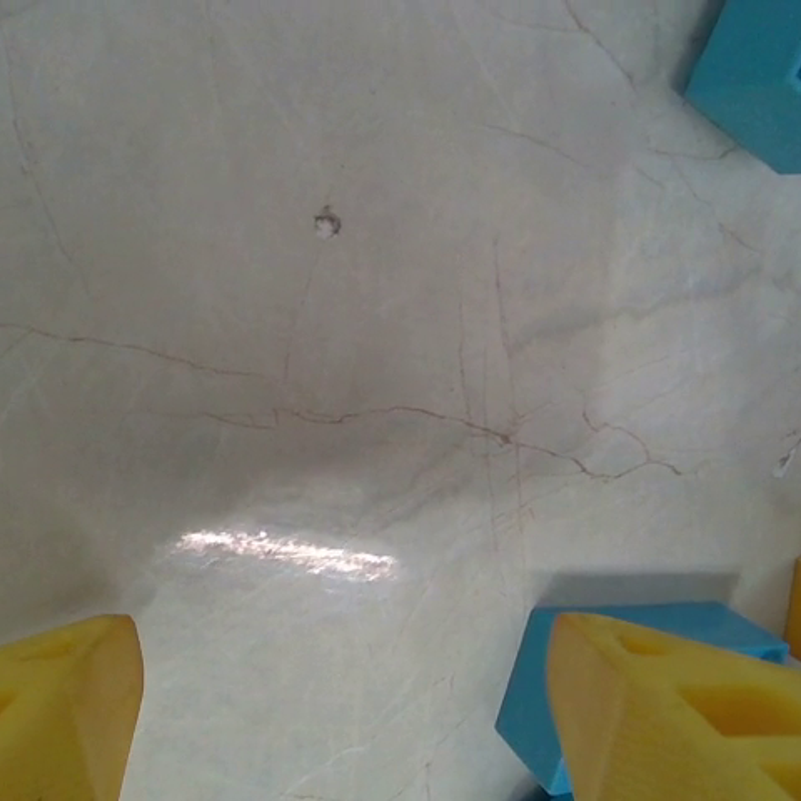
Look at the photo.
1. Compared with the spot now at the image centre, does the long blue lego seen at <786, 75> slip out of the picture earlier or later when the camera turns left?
Earlier
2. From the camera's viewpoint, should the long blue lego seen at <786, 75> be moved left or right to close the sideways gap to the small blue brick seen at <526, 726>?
Left
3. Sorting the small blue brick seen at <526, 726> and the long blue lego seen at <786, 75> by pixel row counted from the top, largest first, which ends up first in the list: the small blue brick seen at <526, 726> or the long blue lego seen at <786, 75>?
The small blue brick
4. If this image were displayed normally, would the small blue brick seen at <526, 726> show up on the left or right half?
Right
